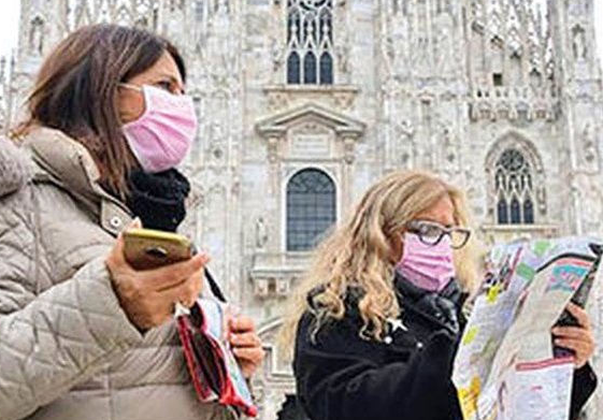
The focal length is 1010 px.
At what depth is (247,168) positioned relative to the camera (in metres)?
27.9

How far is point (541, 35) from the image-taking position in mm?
29865

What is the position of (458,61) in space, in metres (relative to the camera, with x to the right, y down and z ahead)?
(4.36, -4.12, 28.44)

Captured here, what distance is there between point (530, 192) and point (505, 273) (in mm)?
26711

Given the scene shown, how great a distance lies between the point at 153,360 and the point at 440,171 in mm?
24871

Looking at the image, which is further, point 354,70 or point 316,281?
point 354,70

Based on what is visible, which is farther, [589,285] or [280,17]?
[280,17]

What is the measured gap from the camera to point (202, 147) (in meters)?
27.1

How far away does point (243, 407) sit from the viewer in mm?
2126

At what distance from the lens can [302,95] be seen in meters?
28.7

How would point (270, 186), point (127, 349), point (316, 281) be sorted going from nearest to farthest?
1. point (127, 349)
2. point (316, 281)
3. point (270, 186)

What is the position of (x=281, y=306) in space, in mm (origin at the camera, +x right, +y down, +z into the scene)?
(-538, 2529, 26281)

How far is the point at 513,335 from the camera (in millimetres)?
2466

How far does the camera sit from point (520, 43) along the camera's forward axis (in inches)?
1170

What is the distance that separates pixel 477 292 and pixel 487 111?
26.9m

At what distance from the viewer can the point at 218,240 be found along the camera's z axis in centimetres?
2638

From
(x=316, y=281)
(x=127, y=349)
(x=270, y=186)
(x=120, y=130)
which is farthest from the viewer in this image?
(x=270, y=186)

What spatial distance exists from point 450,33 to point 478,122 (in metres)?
2.61

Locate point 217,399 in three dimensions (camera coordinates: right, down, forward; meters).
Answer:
(-0.17, 0.39, 2.04)

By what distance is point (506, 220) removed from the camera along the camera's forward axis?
2818cm

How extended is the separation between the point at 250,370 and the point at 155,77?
2.37ft

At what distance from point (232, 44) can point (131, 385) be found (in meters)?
26.6

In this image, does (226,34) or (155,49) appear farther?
(226,34)
